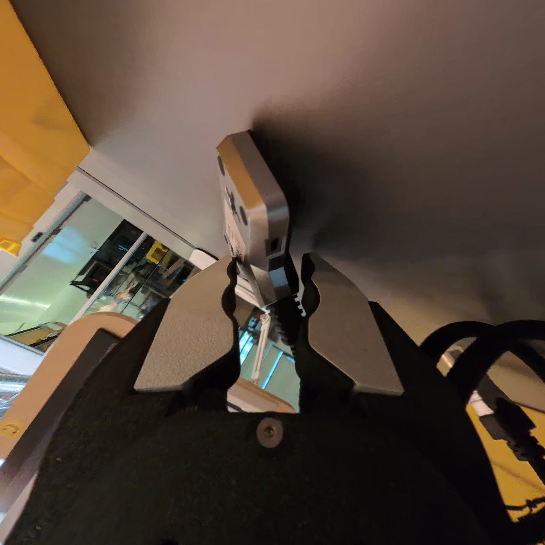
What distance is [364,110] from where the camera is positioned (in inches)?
2.36

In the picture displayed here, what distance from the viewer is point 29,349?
294.1 cm

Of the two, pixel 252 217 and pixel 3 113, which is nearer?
pixel 252 217

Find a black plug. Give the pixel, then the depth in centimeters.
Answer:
(507, 424), 11.0 centimeters

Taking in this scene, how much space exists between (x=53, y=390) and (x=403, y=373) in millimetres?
366

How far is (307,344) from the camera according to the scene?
2.90 inches

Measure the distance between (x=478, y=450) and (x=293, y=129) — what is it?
9.8 cm

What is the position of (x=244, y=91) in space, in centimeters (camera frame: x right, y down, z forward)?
(-0.9, -5.8, 7.3)

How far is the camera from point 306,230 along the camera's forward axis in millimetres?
126

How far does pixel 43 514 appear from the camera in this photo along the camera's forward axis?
0.041m

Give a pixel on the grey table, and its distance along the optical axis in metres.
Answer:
[354,88], 0.057 metres

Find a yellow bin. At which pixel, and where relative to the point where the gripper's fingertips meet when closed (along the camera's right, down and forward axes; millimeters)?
(29, 103), offset (-126, -80, -24)

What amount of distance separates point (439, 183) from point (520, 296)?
61 millimetres

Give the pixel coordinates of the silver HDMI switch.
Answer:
(259, 212)

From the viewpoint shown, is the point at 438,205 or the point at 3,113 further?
the point at 3,113

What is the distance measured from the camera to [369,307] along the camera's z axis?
3.54 inches

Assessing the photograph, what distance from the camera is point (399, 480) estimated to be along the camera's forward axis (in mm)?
43

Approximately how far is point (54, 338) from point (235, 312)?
4.446m

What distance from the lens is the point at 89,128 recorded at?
6.28 inches

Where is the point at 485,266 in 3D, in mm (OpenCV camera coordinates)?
(78, -2, 83)

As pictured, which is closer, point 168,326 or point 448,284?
point 168,326
